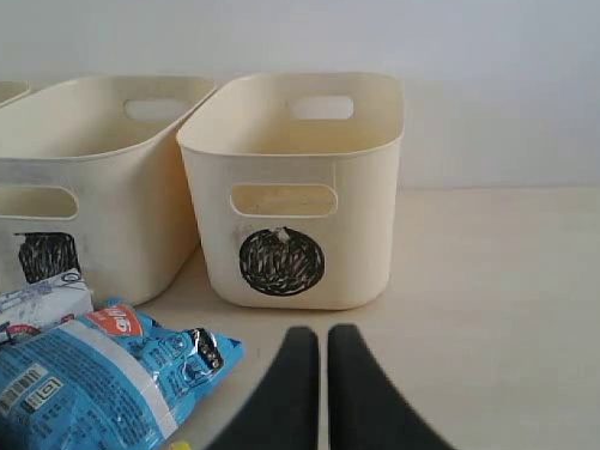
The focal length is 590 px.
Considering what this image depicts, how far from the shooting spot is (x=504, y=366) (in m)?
0.420

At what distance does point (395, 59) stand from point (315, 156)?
10.27 inches

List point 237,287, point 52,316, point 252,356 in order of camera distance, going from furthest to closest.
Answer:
point 237,287 → point 252,356 → point 52,316

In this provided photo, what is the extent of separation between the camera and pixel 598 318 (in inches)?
18.16

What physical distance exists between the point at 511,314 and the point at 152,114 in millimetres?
433

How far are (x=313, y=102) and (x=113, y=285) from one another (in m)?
0.285

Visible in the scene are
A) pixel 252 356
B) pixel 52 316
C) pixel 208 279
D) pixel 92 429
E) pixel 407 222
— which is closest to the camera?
pixel 92 429

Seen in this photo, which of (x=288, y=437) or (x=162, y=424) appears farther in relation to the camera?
(x=162, y=424)

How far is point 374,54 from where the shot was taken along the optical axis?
615 millimetres

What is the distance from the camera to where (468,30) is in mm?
593

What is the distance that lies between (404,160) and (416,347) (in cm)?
28.7

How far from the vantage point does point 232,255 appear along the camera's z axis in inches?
18.47

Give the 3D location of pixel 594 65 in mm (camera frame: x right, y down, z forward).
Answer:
(306, -166, 600)

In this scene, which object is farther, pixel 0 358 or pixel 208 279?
pixel 208 279

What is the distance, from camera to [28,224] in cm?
46.8

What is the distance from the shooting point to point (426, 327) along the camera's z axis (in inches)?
18.30

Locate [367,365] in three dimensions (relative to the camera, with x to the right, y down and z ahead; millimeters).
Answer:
(11, 23, 98)

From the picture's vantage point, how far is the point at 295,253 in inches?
18.01

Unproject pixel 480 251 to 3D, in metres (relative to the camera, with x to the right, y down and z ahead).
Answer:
(0.173, 0.026, 0.559)

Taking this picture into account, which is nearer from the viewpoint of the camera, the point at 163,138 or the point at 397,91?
the point at 163,138

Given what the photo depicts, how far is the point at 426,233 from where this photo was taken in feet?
1.963

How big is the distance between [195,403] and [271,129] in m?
0.346

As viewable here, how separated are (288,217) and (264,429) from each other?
36.3cm
